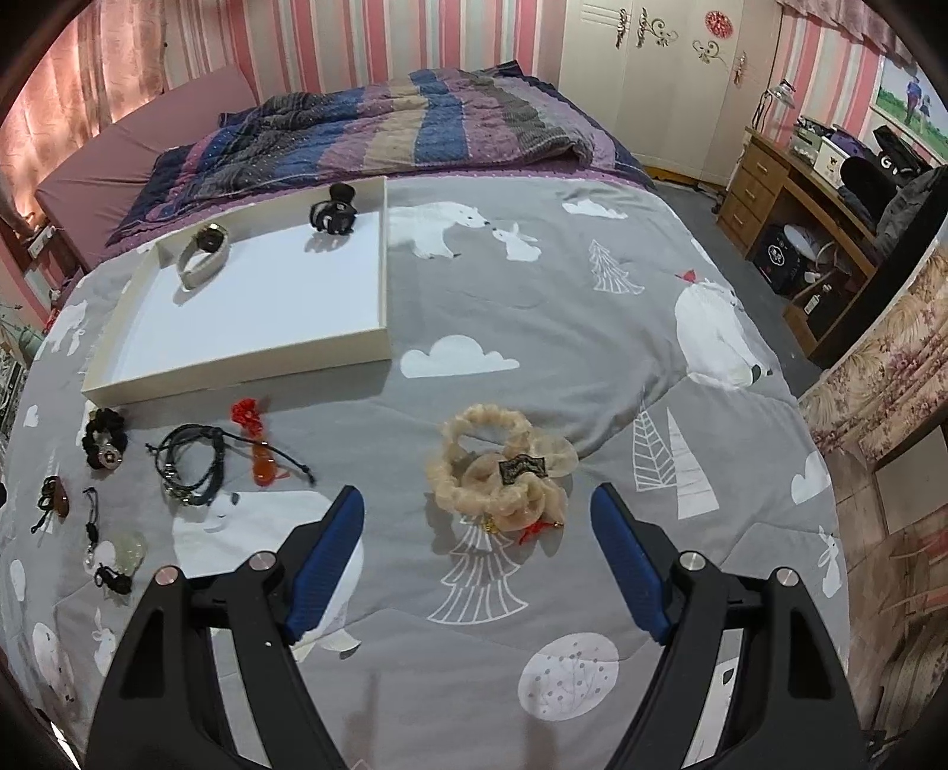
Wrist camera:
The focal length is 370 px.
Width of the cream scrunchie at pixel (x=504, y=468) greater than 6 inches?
No.

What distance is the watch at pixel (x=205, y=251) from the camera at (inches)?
About 12.8 inches.

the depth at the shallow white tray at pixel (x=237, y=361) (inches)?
About 8.6 inches.

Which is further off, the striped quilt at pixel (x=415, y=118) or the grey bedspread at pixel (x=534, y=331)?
The striped quilt.

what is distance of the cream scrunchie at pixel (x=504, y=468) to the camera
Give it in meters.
About 0.200 meters.

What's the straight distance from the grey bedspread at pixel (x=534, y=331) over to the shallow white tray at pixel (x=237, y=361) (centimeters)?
About 22.1 centimeters.

